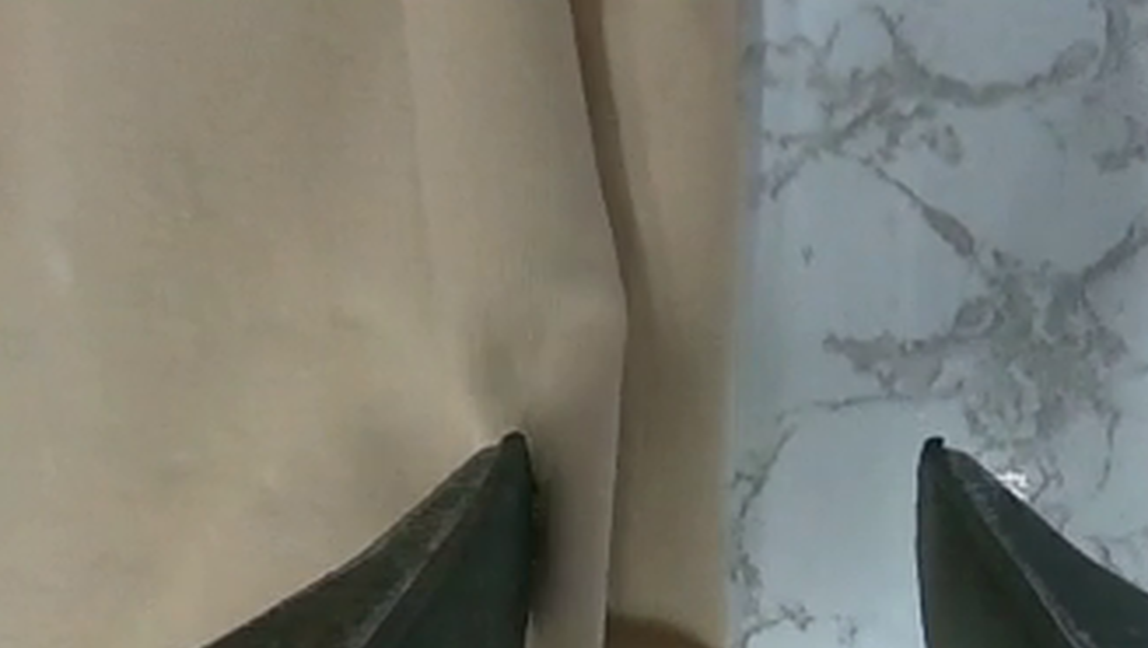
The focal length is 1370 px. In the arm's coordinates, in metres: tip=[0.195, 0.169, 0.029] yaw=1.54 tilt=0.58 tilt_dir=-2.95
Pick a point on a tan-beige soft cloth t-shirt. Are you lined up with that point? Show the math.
Tan-beige soft cloth t-shirt: pixel (180, 29)
Spot straight below the gripper: (736, 433)
Offset right in the image ≈ -0.061 m
Offset up in the image ≈ 0.047 m
Image right, in the arm's axes = (cos(yaw), sin(yaw)) = (cos(1.54), sin(1.54)) = (0.031, 1.000)
Image up, in the arm's axes = (-sin(yaw), cos(yaw)) = (-1.000, 0.031)
Move = offset right * image right + offset up * image up = -0.061 * (0.031, 1.000) + 0.047 * (-1.000, 0.031) = (-0.049, -0.060) m
Goal = tip + move = (0.195, 0.169) + (-0.049, -0.060) = (0.146, 0.109) m
Distance to move = sqrt((-0.049)^2 + (-0.060)^2) = 0.077 m
Lined up (within 0.02 m)? 0.077 >= 0.02, so no
